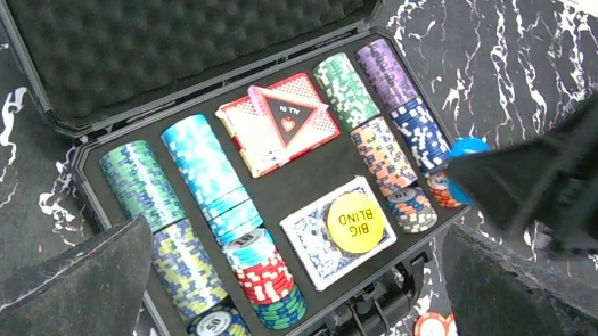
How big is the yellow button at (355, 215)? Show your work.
True size: about 5.0 cm
Edge pixels: (355, 193), (355, 253)
Size in pixels = 253 - 193 = 60 px
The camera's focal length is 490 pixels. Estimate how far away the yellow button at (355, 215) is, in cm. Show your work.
Distance from the camera = focal length * true size / size in pixels = 490 * 5.0 / 60 = 40.8 cm
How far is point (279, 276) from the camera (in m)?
0.384
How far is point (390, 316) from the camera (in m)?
0.460
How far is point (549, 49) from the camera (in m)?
0.679
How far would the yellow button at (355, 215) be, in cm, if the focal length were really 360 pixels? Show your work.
Distance from the camera = focal length * true size / size in pixels = 360 * 5.0 / 60 = 30.0 cm
